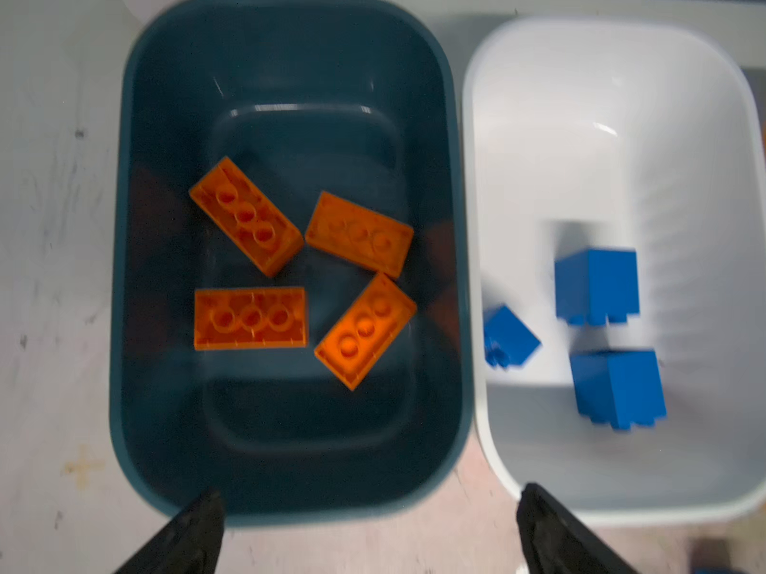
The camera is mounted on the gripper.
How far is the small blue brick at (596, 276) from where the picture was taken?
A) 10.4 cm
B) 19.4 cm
B)
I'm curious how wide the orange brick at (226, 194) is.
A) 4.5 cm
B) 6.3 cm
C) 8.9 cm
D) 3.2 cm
D)
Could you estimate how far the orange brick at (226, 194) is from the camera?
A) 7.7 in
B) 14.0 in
A)
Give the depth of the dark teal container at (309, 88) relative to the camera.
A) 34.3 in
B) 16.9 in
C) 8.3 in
C)
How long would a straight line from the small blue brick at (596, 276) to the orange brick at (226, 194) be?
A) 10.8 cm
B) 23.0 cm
B)
